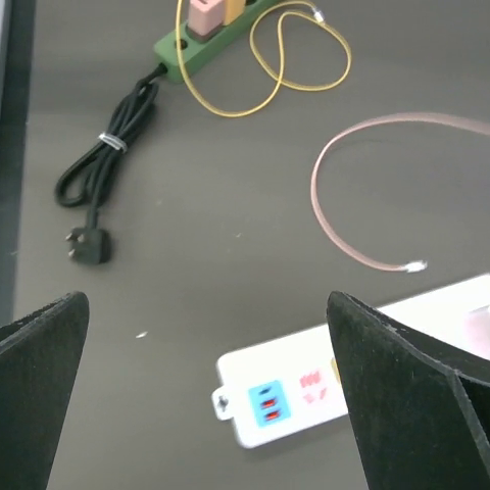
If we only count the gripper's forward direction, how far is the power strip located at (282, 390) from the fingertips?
About 0.048 m.

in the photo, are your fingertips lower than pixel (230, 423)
No.

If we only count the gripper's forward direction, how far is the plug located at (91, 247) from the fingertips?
About 0.164 m.

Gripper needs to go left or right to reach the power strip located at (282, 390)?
My answer: right.

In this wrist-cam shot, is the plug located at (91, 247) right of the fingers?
No

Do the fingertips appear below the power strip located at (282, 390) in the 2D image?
No.

